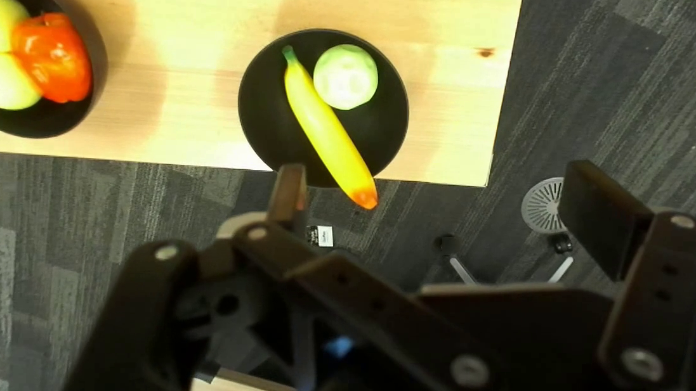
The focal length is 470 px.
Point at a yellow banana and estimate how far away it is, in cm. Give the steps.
Pixel: (325, 131)
Edges: (286, 69), (372, 208)
Size in the image = √((372 − 286)² + (208 − 69)²) = 163 px
Actual size ≈ 17.1 cm
Distance = focal length × actual size / size in the image = 470 × 17.1 / 163 = 49.3 cm
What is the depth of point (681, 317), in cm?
7.6
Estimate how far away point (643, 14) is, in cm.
132.8
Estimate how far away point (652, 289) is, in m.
0.083
